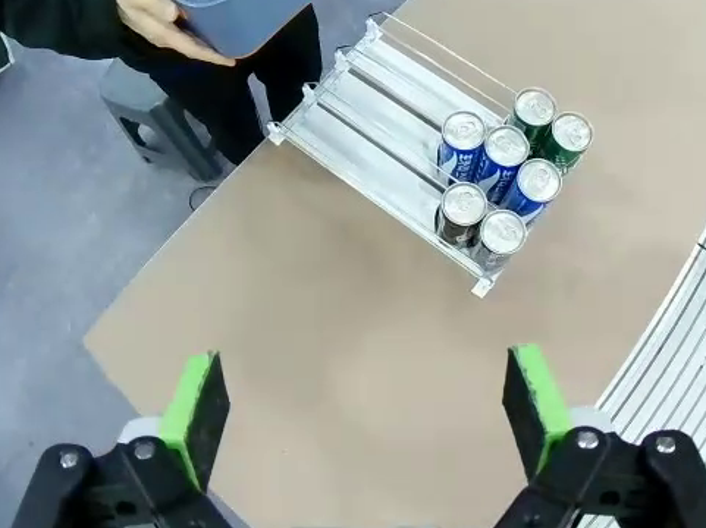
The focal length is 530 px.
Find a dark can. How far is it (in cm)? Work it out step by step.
Pixel: (463, 206)
Endpoints: (438, 206), (480, 220)
Size in pixels = √((480 − 438)² + (220 − 206)²) = 44 px
Physical size ≈ 4.9 cm
Depth = focal length × physical size ÷ size in pixels = 530 × 4.9 ÷ 44 = 59.0 cm
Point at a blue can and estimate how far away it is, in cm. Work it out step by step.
Pixel: (463, 128)
Endpoints: (440, 144), (481, 152)
Size in pixels = √((481 − 440)² + (152 − 144)²) = 42 px
Physical size ≈ 4.8 cm
Depth = focal length × physical size ÷ size in pixels = 530 × 4.8 ÷ 42 = 60.6 cm
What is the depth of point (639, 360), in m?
0.748
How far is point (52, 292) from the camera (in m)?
1.614
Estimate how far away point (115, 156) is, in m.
1.776
